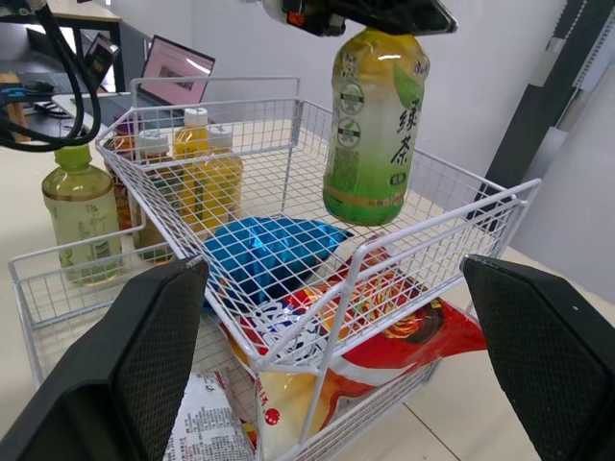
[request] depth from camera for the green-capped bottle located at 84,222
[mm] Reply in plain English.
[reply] From the lens, the green-capped bottle located at 84,222 is about 361 millimeters away.
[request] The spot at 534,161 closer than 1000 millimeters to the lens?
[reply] yes
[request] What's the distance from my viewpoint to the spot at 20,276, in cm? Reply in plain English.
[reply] In this image, the depth of the spot at 20,276 is roughly 39 centimeters.
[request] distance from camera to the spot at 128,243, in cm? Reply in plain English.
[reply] The depth of the spot at 128,243 is 46 centimeters.
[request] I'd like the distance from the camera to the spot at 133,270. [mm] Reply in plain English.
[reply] The spot at 133,270 sits 426 millimeters from the camera.
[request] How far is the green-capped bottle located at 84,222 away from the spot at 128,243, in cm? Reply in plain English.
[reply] In the real scene, the green-capped bottle located at 84,222 and the spot at 128,243 are separated by 10 centimeters, point to point.
